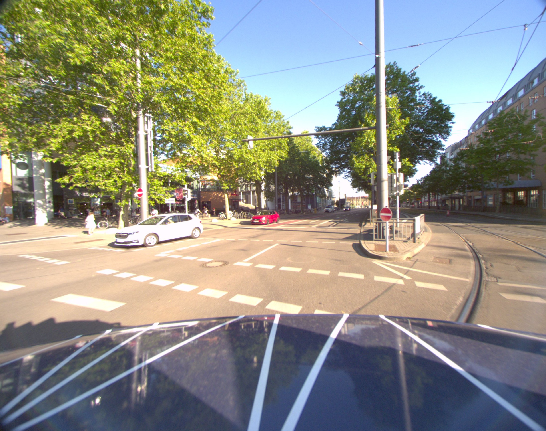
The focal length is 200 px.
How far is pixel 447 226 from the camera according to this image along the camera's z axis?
16055 millimetres

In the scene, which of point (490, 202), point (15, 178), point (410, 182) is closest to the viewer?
point (15, 178)

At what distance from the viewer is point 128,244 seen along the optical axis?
28.1ft

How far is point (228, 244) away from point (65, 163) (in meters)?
12.4

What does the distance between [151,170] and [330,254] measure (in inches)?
473

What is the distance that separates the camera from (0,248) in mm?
10655

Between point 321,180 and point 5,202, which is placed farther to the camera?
point 321,180

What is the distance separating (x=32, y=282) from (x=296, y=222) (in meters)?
21.2

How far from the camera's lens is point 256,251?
781 cm

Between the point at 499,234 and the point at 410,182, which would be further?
the point at 410,182

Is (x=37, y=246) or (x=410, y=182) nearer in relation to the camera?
(x=37, y=246)

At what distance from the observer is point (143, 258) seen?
746 cm

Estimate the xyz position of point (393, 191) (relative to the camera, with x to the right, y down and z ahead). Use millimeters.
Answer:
(8054, -1586, 13254)

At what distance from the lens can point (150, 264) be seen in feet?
21.4

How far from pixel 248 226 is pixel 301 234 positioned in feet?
26.1

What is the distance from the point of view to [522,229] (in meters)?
13.6

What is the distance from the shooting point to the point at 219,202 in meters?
58.1

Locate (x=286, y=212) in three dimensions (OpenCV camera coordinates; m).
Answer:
(3.02, -0.57, 44.96)

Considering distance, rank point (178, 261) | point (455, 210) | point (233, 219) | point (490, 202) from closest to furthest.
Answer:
point (178, 261) < point (233, 219) < point (455, 210) < point (490, 202)

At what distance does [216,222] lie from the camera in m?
23.2

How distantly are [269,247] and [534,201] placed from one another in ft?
185

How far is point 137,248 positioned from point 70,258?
221 centimetres

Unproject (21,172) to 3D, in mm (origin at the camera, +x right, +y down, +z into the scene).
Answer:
(-36024, -6154, 29863)
